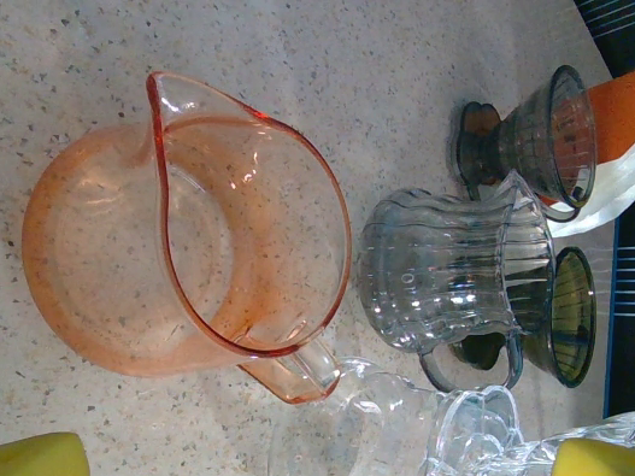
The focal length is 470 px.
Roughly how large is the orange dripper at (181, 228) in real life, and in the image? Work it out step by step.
Actual size ~ 12.1 cm
Edge pixels: (28, 205), (351, 255)
Size in the image = sqrt((351 - 28)**2 + (255 - 205)**2) = 327 px
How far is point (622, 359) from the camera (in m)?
0.730
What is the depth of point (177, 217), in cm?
21.7
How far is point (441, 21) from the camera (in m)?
0.378
